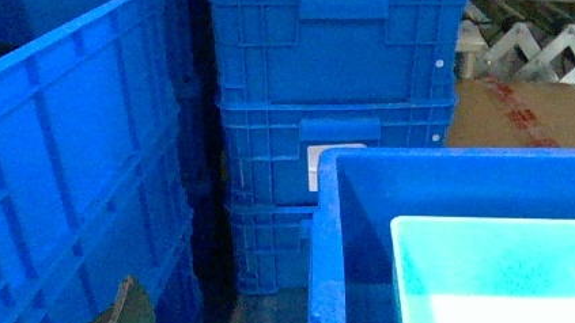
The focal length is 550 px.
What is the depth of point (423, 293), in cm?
60.2
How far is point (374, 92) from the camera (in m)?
0.70
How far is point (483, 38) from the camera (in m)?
1.18
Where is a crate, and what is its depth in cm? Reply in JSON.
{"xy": [298, 40], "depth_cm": 65.8}
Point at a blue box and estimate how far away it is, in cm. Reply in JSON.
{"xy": [271, 236], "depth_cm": 79.4}
